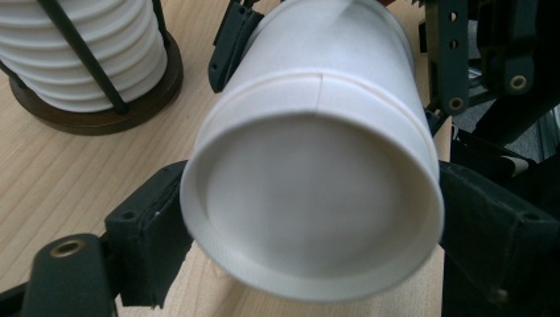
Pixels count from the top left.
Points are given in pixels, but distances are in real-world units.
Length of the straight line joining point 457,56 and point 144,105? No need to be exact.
18 centimetres

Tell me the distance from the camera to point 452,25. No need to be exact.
11 centimetres

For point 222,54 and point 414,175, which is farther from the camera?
point 222,54

